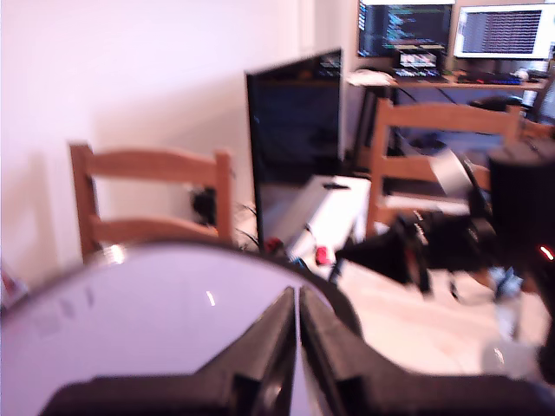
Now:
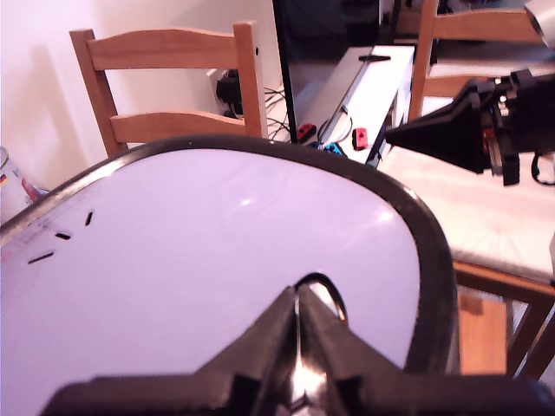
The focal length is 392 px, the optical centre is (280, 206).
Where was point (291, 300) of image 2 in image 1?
on the gripper
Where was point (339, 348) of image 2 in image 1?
on the gripper
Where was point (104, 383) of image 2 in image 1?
on the gripper
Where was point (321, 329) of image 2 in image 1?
on the gripper
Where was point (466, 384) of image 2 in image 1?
on the gripper
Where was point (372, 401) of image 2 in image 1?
on the gripper
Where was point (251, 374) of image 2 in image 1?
on the gripper
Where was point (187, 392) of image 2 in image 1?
on the gripper
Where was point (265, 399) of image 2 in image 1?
on the gripper
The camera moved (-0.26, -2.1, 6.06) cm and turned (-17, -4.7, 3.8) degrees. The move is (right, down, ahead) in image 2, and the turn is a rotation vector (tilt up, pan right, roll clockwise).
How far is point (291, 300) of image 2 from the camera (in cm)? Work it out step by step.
Match in image 1: it moves with the camera, so can't triangulate
Estimated depth ≈ 11.8 cm
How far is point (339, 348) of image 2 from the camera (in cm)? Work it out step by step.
Match in image 1: it moves with the camera, so can't triangulate
Estimated depth ≈ 8.9 cm
